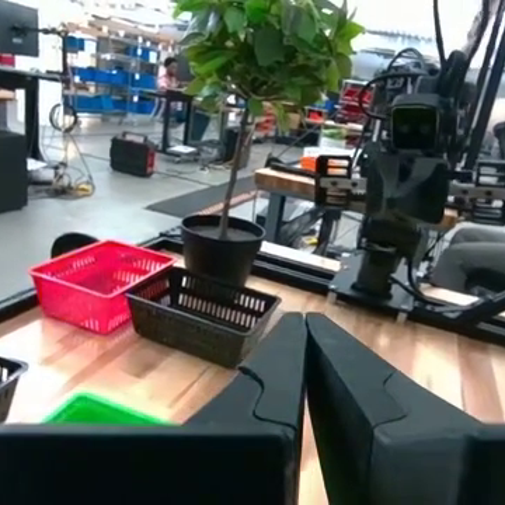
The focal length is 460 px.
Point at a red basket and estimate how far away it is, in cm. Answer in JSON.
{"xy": [115, 268], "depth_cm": 66.8}
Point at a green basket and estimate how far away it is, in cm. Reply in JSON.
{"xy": [87, 408], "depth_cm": 32.3}
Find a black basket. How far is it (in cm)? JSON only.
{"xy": [218, 307], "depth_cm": 61.9}
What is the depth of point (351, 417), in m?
0.067
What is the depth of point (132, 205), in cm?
392.3
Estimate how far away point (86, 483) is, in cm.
3.4
